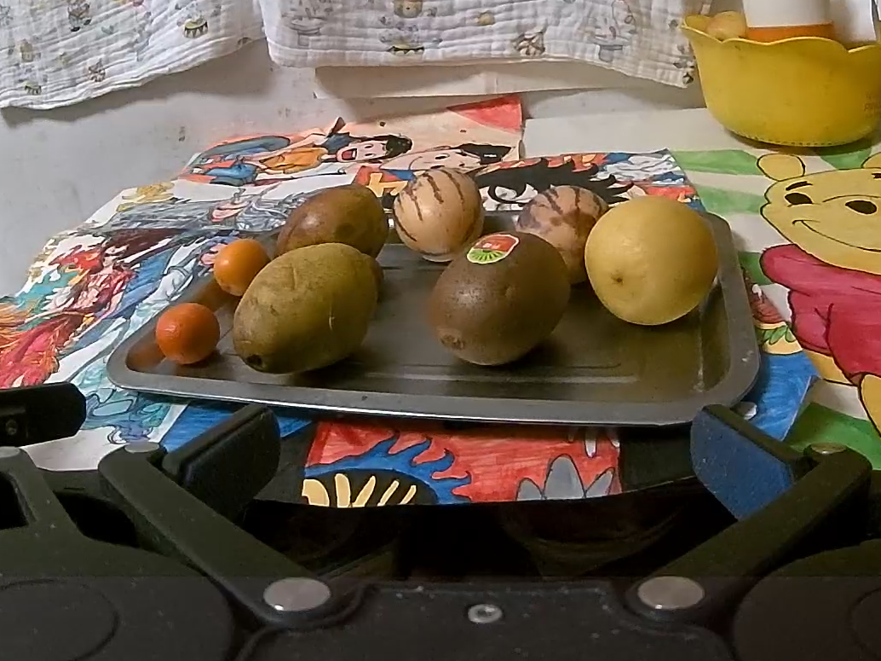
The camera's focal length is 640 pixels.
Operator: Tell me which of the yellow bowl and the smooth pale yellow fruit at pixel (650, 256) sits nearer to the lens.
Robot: the smooth pale yellow fruit
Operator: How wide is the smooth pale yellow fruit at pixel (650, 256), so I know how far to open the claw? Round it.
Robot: 0.06 m
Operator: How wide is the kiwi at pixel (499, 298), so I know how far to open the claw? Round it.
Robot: 0.06 m
